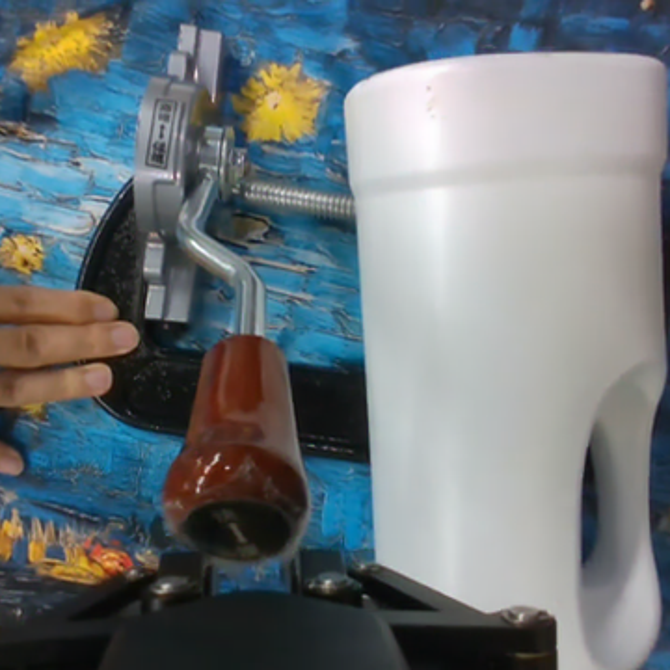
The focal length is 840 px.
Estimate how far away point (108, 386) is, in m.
0.423
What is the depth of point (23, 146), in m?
0.450
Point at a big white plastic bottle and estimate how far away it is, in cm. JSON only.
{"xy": [509, 146], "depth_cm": 30.6}
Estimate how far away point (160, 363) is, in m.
0.431
